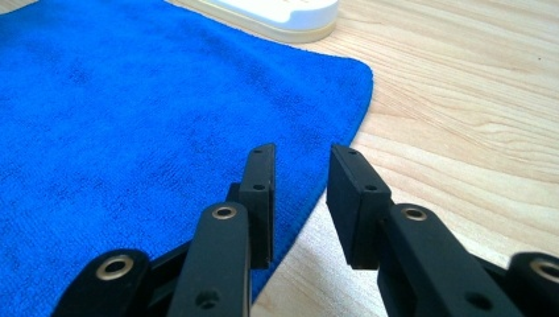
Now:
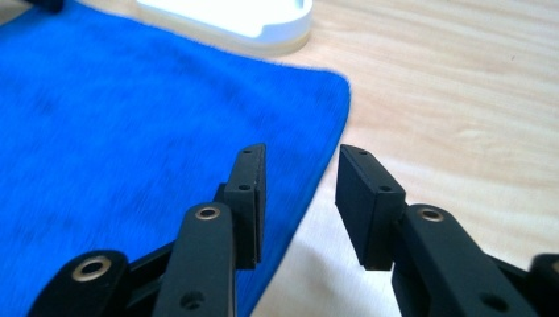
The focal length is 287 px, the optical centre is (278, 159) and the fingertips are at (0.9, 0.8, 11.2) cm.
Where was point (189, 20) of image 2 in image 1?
[219, 3]
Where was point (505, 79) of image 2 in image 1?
[530, 79]
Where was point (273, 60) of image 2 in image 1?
[299, 45]
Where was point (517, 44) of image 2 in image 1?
[545, 45]
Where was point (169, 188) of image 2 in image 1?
[194, 159]
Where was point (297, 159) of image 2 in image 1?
[318, 141]
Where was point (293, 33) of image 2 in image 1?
[320, 21]
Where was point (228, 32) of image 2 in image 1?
[257, 16]
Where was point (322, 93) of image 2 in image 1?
[345, 80]
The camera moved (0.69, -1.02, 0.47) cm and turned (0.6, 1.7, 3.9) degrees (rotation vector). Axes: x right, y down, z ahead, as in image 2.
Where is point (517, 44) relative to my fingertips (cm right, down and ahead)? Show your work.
Match in image 1: (545, 45)
Lens distortion: small
With the camera's turn undone = (545, 45) rotated by (-0.6, -1.7, -3.9) degrees = (521, 34)
Disparity in y = 34 - 44 = -10 px
Pixels from centre = 34 - 159 = -125 px
Depth = (focal length * move down - pixels from centre * move ahead) / disparity = (287 * (-1.02) - (-125) * 0.47) / (-10) = (-292.74 - (-58.75)) / (-10) = -233.99 / (-10) = 23.4 cm
Right of the camera ≈ 19.7 cm
Down from the camera ≈ -9.5 cm
From the fingertips = (right, down, depth) - fingertips = (19.7, -9.5, 23.4) - (0.9, 0.8, 11.2) = (18.8, -10.3, 12.2) cm
Between the fingers? no
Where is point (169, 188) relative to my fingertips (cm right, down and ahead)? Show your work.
Match in image 1: (194, 159)
Lens distortion: small
With the camera's turn undone = (194, 159) rotated by (-0.6, -1.7, -3.9) degrees = (185, 168)
Disparity in y = 168 - 188 = -20 px
Pixels from centre = 168 - 159 = 9 px
Depth = (focal length * move down - pixels from centre * move ahead) / disparity = (287 * (-1.02) - 9 * 0.47) / (-20) = (-292.74 - 4.23) / (-20) = -296.97 / (-20) = 14.8 cm
Right of the camera = (x - centre x) * depth / focal length = (169 - 278) * 14.8 / 287 = -5.6 cm
Down from the camera = (y - centre y) * depth / focal length = (188 - 159) * 14.8 / 287 = 1.5 cm
From the fingertips = (right, down, depth) - fingertips = (-5.6, 1.5, 14.8) - (0.9, 0.8, 11.2) = (-6.5, 0.7, 3.6) cm
Between the fingers? no
